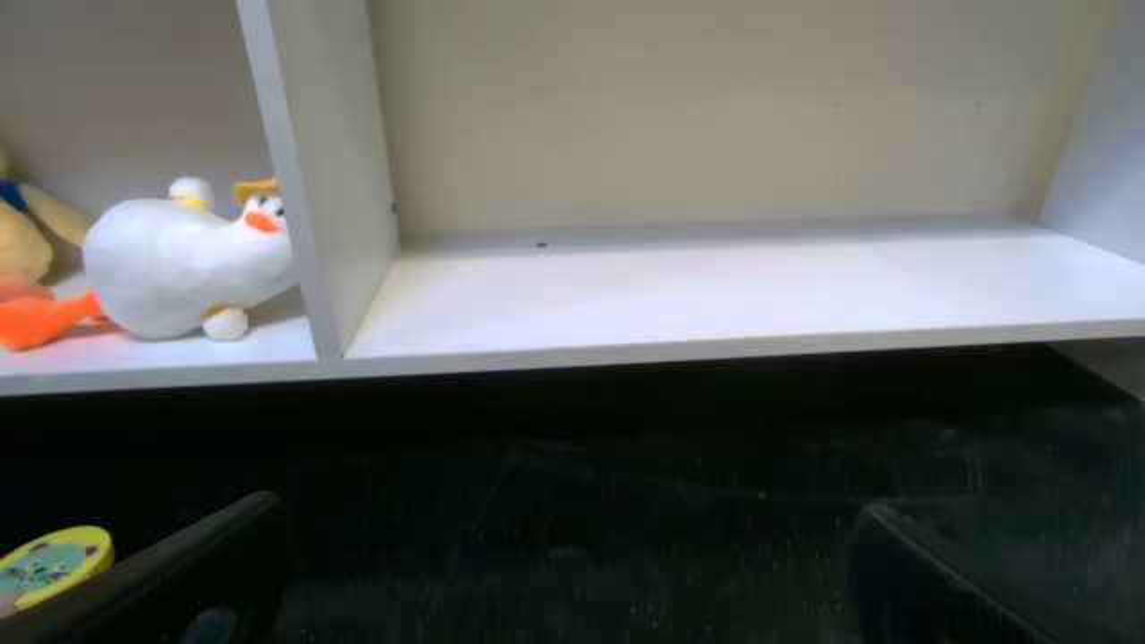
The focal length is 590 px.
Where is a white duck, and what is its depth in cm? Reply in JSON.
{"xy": [179, 265], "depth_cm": 30.1}
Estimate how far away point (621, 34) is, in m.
0.42
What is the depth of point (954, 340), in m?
0.33
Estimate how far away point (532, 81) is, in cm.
43.1
